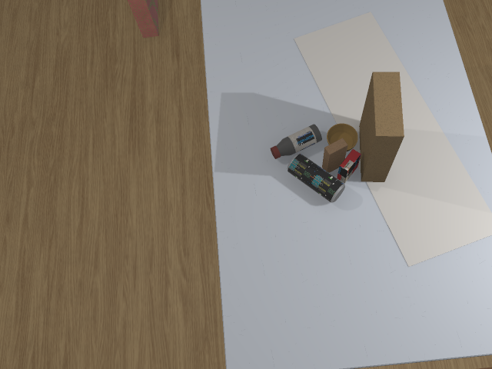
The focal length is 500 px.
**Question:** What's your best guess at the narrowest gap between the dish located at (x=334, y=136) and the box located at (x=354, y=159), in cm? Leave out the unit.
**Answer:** 2

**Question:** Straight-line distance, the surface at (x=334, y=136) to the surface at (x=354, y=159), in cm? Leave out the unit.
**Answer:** 12

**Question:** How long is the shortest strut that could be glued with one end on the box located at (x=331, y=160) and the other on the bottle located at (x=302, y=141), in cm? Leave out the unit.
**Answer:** 6

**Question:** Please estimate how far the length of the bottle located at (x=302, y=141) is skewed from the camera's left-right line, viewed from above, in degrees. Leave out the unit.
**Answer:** 26

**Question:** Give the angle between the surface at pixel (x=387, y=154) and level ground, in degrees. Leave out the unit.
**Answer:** 90

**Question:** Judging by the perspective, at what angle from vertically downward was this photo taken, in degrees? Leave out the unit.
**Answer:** 23

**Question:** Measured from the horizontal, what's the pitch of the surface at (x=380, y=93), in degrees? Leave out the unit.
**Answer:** 0

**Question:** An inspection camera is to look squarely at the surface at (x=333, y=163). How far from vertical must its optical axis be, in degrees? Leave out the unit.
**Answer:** 90

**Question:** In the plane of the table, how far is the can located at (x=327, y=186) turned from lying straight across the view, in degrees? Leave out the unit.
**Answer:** 40

